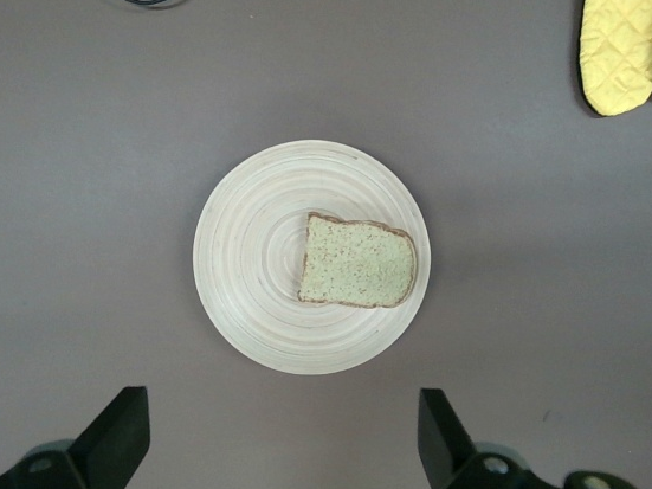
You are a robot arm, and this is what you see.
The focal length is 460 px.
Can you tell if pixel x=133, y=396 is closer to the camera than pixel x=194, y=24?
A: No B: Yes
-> B
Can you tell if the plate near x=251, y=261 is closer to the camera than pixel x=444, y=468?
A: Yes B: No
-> B
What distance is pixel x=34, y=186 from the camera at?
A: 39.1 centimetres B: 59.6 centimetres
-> B
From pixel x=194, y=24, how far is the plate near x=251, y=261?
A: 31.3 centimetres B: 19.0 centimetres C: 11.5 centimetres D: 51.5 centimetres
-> A
